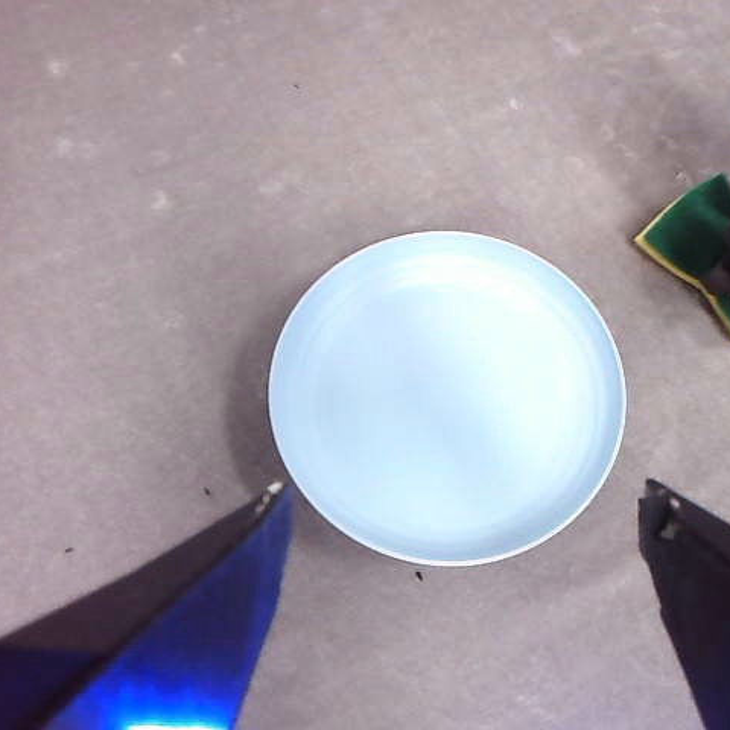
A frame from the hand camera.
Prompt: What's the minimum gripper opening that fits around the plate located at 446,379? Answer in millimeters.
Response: Just about 200 mm.

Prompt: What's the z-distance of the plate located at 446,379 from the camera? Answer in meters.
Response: About 0.412 m.

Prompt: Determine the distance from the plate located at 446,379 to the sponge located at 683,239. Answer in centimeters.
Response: ~17.8 cm

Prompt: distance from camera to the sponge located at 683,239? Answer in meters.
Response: 0.442 m from the camera.

